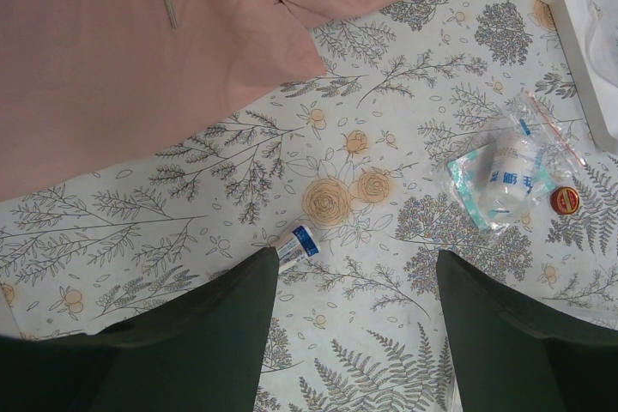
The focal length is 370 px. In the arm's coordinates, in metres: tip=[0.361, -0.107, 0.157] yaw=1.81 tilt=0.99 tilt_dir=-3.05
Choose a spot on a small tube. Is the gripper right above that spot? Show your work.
Small tube: at (297, 243)
Where the gripper would land: (320, 251)
Gap right in the picture ~ -0.018 m
Gap up in the picture ~ 0.006 m
Picture right, in the arm's axes = (cos(yaw), sin(yaw)) = (cos(1.81), sin(1.81)) = (-0.237, 0.972)
Picture up, in the arm's axes = (-sin(yaw), cos(yaw)) = (-0.972, -0.237)
Move = gap right * picture right + gap up * picture up = -0.018 * (-0.237, 0.972) + 0.006 * (-0.972, -0.237) = (-0.002, -0.019) m
Goal = tip + move = (0.361, -0.107) + (-0.002, -0.019) = (0.359, -0.126) m
Length of the move = sqrt((-0.002)**2 + (-0.019)**2) = 0.019 m
Lined up (within 0.02 m)? 0.019 < 0.02, so yes
